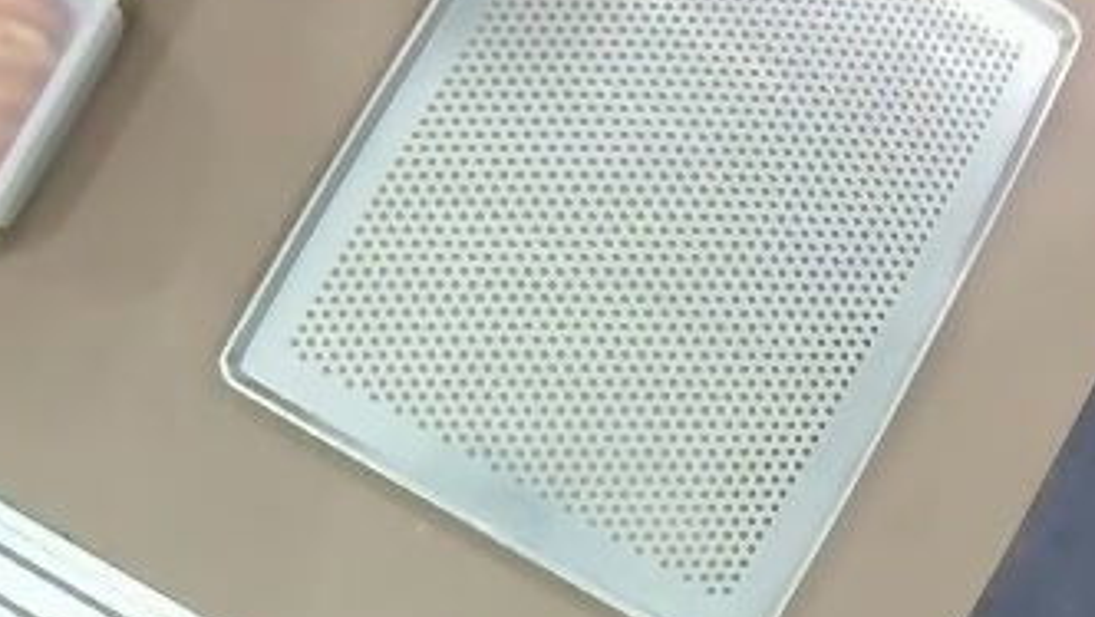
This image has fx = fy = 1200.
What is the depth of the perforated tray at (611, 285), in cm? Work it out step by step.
Real size ≈ 30.6 cm
Opposite edges: (405, 49), (922, 349)
Size in the image = √((922 - 405)² + (349 - 49)²) = 598 px
Depth = focal length · real size / size in the image = 1200 · 30.6 / 598 = 61.4 cm
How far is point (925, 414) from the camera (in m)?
0.59
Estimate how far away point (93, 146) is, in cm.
58.5
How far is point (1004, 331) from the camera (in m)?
0.59
